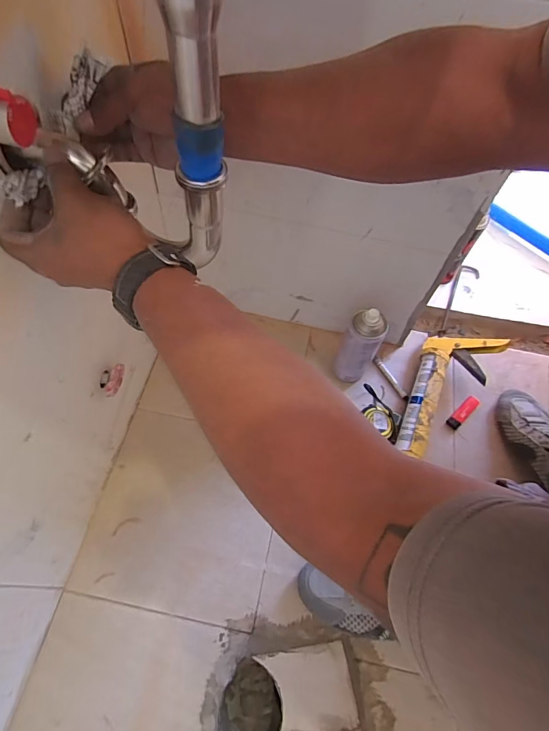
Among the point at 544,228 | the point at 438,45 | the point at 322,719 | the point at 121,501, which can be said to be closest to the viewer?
the point at 438,45

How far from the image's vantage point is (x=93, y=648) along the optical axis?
0.567 metres

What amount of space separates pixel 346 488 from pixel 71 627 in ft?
1.872

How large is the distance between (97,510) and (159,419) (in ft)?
0.590

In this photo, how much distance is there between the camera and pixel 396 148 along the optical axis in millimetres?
320

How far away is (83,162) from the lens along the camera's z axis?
0.343 metres

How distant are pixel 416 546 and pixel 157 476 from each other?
59.0 cm

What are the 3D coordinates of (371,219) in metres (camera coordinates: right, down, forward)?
(0.142, -0.213, 0.593)

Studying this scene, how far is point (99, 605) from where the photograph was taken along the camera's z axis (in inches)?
23.22

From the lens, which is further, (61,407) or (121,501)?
(121,501)

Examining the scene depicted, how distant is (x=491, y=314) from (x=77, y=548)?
879 millimetres

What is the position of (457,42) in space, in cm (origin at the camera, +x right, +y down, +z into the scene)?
(12.9, -22.8, 28.6)

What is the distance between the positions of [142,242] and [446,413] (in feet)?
2.254

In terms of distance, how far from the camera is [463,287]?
884 mm

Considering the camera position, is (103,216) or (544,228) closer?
(103,216)

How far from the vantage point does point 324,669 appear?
574mm

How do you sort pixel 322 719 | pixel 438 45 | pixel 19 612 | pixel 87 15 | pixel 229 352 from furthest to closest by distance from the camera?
pixel 322 719 > pixel 19 612 > pixel 87 15 > pixel 438 45 > pixel 229 352

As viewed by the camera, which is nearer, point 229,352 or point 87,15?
point 229,352

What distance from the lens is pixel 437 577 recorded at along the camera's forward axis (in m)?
0.174

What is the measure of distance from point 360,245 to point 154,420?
0.471 m

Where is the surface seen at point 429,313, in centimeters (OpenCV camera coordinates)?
(33.0, -11.1, 86.7)

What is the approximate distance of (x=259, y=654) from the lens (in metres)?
0.578

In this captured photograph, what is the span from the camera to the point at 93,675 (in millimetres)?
557
